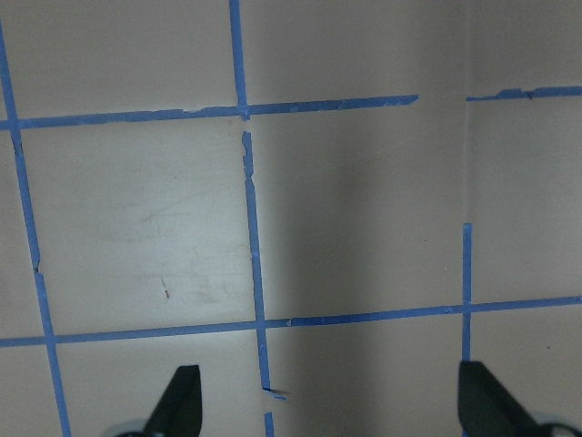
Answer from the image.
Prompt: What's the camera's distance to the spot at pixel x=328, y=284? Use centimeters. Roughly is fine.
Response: Roughly 48 centimeters from the viewpoint.

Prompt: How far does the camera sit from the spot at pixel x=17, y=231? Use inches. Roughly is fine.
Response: 18 inches from the camera.

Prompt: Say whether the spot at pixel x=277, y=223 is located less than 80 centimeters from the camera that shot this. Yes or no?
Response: Yes.

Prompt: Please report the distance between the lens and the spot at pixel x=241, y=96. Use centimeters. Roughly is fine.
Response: Somewhere near 44 centimeters.

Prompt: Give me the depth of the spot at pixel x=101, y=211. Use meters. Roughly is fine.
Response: It's about 0.45 meters away.

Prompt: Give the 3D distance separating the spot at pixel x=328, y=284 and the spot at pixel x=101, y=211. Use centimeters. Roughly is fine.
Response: Around 26 centimeters, point to point.

